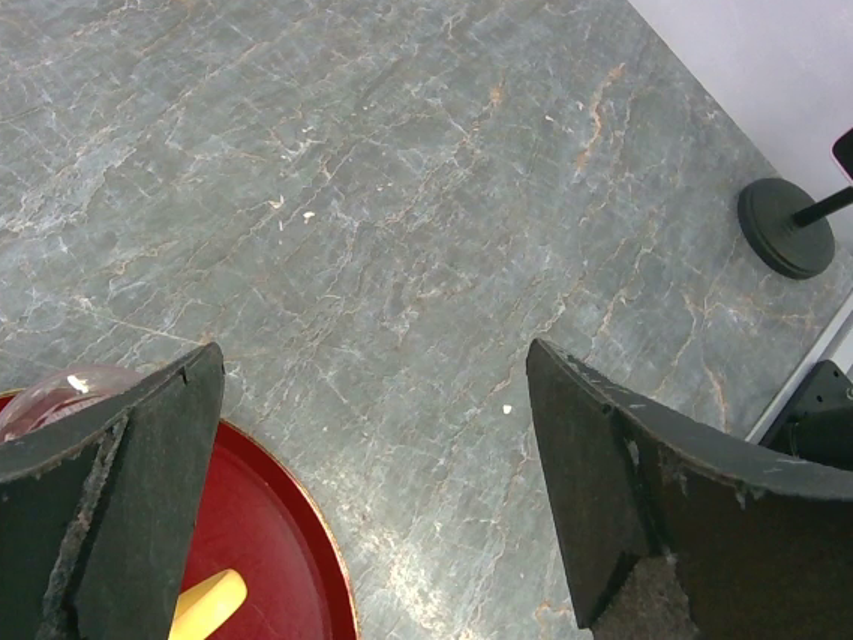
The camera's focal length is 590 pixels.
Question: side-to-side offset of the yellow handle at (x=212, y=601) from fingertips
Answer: 0.069 metres to the left

